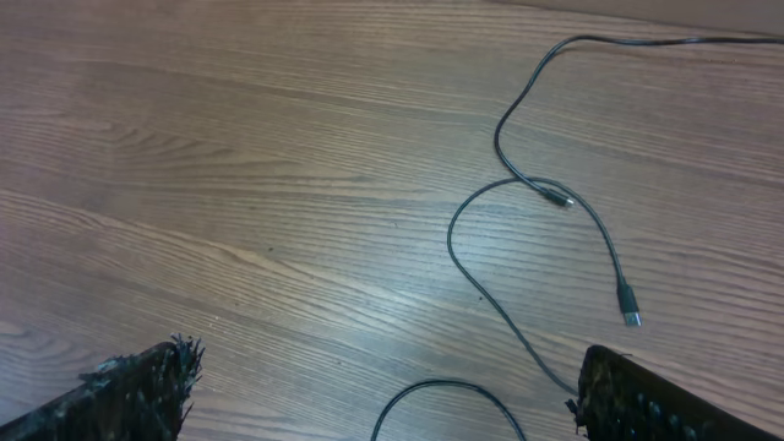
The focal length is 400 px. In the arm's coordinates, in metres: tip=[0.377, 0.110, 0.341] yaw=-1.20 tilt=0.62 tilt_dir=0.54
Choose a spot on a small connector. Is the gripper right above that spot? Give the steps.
Small connector: pixel (554, 195)
Where the gripper would land: (426, 308)
Gap right in the image ~ 0.140 m
Gap up in the image ~ 0.124 m
Image right, in the arm's axes = (cos(yaw), sin(yaw)) = (cos(-1.20), sin(-1.20)) = (0.362, -0.932)
Image up, in the arm's axes = (-sin(yaw), cos(yaw)) = (0.932, 0.362)
Move = gap right * image right + gap up * image up = 0.140 * (0.362, -0.932) + 0.124 * (0.932, 0.362) = (0.166, -0.086) m
New position = tip + move = (0.377, 0.110) + (0.166, -0.086) = (0.543, 0.024) m
Distance to move = sqrt(0.166**2 + (-0.086)**2) = 0.187 m
Lined up (within 0.02 m)? 0.187 >= 0.02, so no
